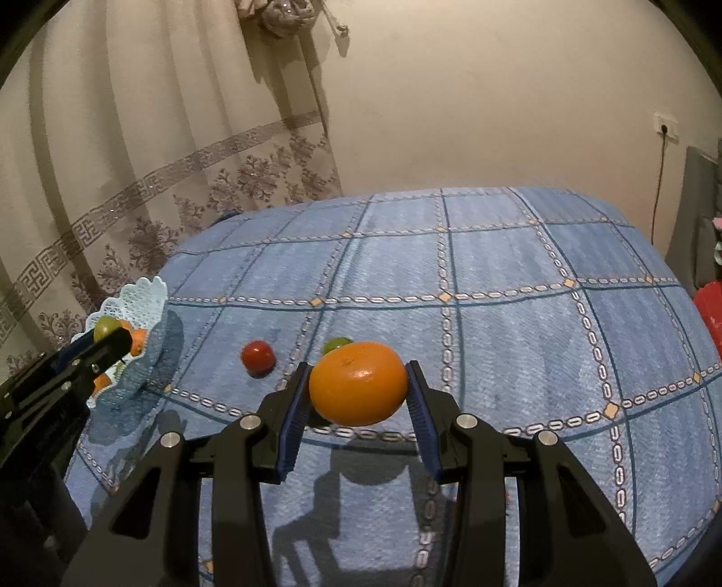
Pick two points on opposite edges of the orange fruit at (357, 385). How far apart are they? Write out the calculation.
Real size ≈ 3.4 cm
Edge pixels: (354, 342), (361, 426)
Size in the image = √((361 - 354)² + (426 - 342)²) = 84 px
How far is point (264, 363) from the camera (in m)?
0.22
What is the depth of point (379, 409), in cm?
9.9
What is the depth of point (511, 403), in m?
0.16
